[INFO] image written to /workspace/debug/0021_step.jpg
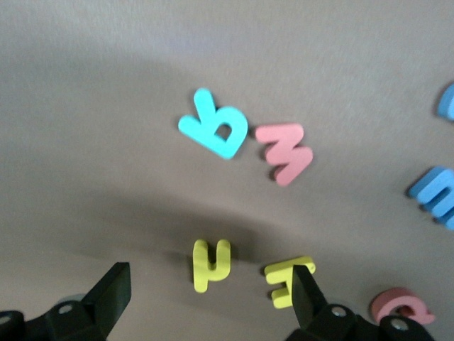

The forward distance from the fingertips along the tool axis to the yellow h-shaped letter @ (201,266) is 0.007 m.
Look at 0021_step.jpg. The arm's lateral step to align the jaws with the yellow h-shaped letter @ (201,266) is 0.007 m to the left.
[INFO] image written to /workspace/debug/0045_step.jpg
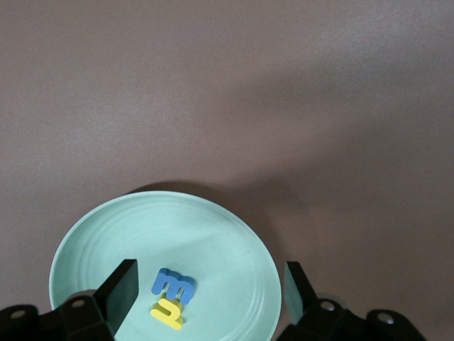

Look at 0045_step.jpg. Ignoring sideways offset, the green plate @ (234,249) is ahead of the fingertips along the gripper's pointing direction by 0.083 m.
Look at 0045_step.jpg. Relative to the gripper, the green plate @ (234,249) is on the right.
